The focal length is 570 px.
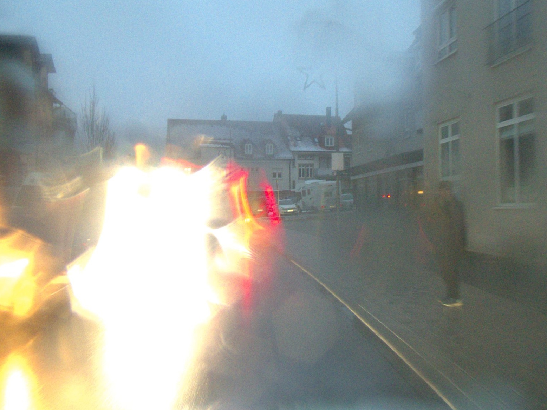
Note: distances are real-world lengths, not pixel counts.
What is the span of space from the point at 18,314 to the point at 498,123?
37.9 feet

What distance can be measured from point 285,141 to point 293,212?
89.6 ft

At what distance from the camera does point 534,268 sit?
1112 centimetres

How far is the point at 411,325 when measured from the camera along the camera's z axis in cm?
691

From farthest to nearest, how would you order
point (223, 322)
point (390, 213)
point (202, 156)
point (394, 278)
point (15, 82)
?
point (202, 156) → point (390, 213) → point (15, 82) → point (394, 278) → point (223, 322)

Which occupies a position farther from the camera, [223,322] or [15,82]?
[15,82]

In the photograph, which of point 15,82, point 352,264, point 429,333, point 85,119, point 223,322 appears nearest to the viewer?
point 429,333

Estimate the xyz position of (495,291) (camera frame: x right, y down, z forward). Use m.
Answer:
(3.57, 1.32, 9.06)

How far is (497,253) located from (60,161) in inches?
1541

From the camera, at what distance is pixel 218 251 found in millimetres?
19087

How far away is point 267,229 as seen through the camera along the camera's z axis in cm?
1935

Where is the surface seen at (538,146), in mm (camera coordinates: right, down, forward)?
(5750, -1217, 12194)

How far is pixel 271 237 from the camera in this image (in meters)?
19.3

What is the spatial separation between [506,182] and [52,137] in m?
31.5

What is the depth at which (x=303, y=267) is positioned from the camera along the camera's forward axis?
13.6m

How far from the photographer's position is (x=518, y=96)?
13098 millimetres

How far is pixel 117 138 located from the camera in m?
31.6

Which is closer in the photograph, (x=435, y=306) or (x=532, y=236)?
(x=435, y=306)

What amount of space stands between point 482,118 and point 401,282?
6.39 m

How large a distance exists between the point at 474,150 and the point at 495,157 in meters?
1.24

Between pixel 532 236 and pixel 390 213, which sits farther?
pixel 390 213

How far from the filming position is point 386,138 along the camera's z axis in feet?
112

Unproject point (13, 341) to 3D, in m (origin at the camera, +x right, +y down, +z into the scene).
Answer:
(-3.07, 1.53, 6.74)
